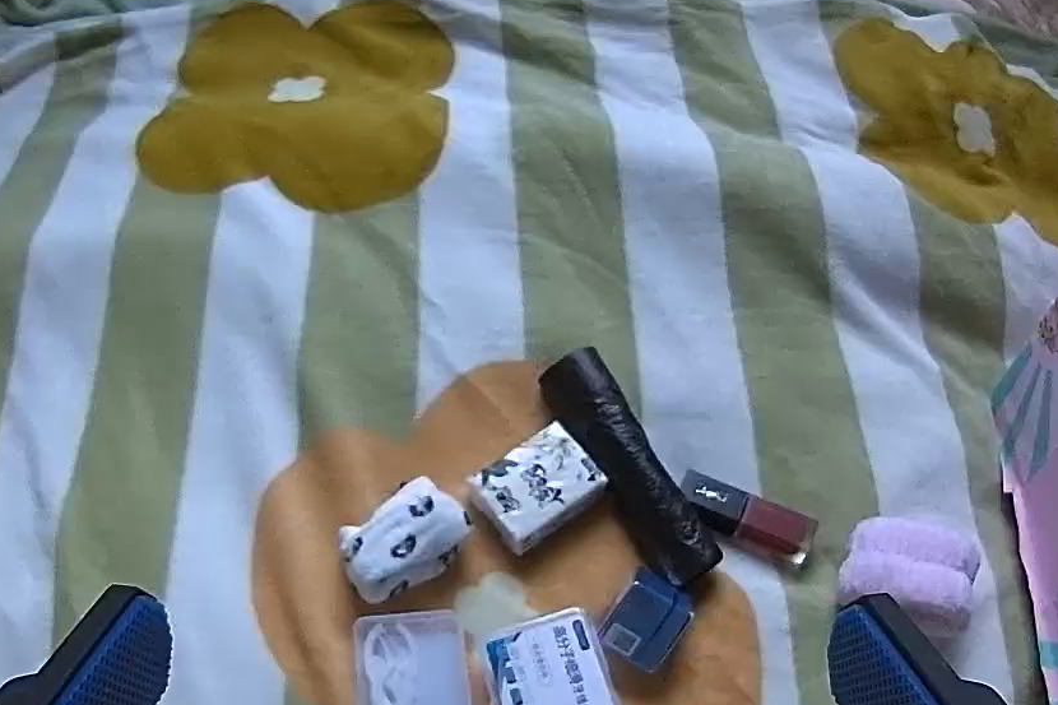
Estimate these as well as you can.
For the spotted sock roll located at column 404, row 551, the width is 1.8 inches.
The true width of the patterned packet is 2.6 inches.
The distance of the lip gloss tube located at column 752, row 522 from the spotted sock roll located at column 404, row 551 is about 7.5 inches.
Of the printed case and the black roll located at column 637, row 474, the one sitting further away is the black roll.
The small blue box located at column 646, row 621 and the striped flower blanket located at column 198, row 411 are 11.2 inches apart.
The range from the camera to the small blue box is 14.5 inches.
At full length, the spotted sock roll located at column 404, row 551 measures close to 2.7 inches.
